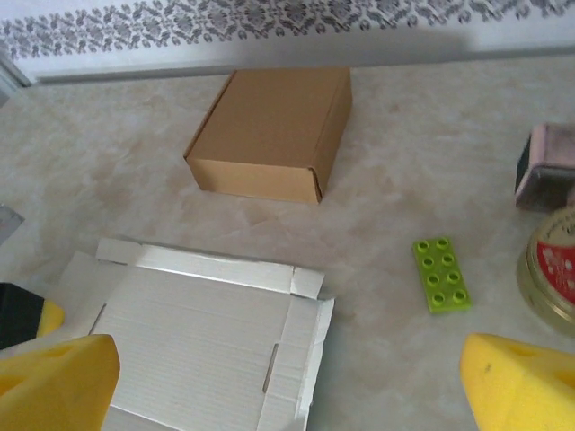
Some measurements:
1. Report the depth difference of the closed brown box @ x=269, y=130 with respect to the small green brick @ x=440, y=275. I need it in centimeters. Tell me briefly.
8.8 cm.
2. If you stretched a string from the spot at pixel x=292, y=409 straight to the round tin @ x=549, y=279, how long would it be? I need it in centimeters. Tell me briefly.
Straight line: 20.9 cm.
3. When you look at this picture and think about how far things are from the camera, which would you say is nearer, the spot at pixel x=23, y=172 or the spot at pixel x=292, y=409? Tell me briefly.
It looks like the spot at pixel x=292, y=409 is nearer.
4. How much farther away does the spot at pixel x=263, y=39 sit than the round tin @ x=549, y=279? I need it in centimeters. Tell me briefly.
My estimate is 27.2 cm.
5. Who's farther from the camera here, the spot at pixel x=395, y=401 or the spot at pixel x=462, y=88? Tell me briefly.
the spot at pixel x=462, y=88
6. Relative to the camera, is the spot at pixel x=503, y=368 nearer than the spot at pixel x=243, y=53? Return a boolean.
True
7. Kindly provide the distance between the spot at pixel x=243, y=53 and the closed brown box @ x=269, y=130. I need it in centimeters. Tell me briefly.
That's roughly 23.7 cm.
8. Distance between the small green brick @ x=440, y=275 and the spot at pixel x=395, y=401 please
I need it in centimeters. Tell me briefly.
Approximately 10.5 cm.
